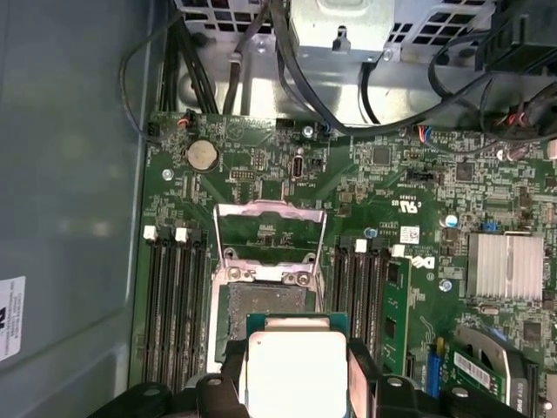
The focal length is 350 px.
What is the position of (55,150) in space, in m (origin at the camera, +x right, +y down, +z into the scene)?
(-0.095, -0.027, 0.147)

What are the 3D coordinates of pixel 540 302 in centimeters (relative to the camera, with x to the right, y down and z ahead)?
(18.0, 6.1, 23.3)

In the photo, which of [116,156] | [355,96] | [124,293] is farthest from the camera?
[355,96]

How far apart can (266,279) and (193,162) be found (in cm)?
9.2

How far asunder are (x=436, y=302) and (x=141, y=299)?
0.657ft

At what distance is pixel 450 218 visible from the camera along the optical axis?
22.7 cm

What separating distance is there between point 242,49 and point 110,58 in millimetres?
100

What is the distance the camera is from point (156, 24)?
237mm

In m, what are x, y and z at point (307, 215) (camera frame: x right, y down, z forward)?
(0.021, 0.002, 0.236)

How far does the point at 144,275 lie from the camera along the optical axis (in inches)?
9.19

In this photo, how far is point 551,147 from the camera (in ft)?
0.775

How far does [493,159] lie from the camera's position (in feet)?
0.779

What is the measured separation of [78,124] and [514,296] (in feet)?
0.899

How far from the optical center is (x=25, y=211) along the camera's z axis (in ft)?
0.434

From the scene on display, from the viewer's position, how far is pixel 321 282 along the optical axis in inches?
9.16

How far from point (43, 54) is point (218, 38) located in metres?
0.147

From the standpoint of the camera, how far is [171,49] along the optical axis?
0.255 meters

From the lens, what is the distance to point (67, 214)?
0.521 feet

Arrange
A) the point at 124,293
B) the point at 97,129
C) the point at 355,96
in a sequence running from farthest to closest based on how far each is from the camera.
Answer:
the point at 355,96 > the point at 124,293 > the point at 97,129

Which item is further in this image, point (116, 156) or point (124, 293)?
point (124, 293)

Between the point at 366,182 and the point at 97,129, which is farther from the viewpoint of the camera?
the point at 366,182

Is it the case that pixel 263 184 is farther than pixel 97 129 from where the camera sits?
Yes

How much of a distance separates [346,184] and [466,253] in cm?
9.5
